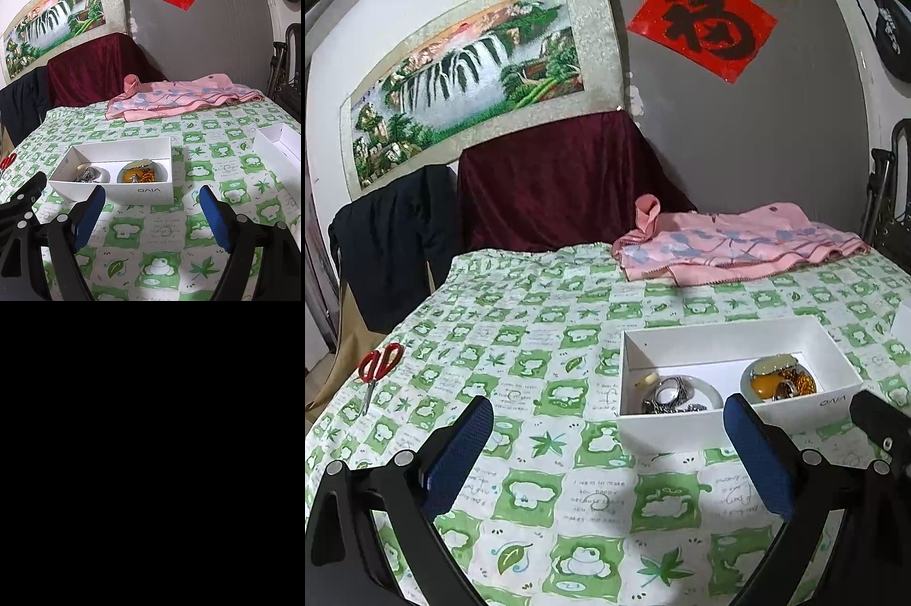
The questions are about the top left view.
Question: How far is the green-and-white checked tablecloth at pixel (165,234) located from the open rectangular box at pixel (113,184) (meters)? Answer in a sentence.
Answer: distance from the green-and-white checked tablecloth at pixel (165,234) to the open rectangular box at pixel (113,184) is roughly 0.083 m

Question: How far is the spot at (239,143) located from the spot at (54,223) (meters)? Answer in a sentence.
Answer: distance from the spot at (239,143) to the spot at (54,223) is roughly 0.299 m

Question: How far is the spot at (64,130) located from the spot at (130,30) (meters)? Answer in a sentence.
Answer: distance from the spot at (64,130) to the spot at (130,30) is roughly 0.577 m

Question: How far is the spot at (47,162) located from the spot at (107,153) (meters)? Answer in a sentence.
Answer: distance from the spot at (47,162) to the spot at (107,153) is roughly 0.183 m

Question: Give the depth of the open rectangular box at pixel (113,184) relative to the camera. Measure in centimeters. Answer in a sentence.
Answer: Seen from the camera, the open rectangular box at pixel (113,184) lies at a depth of 17.1 cm.

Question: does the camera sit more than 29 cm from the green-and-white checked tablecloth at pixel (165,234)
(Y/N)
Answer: N

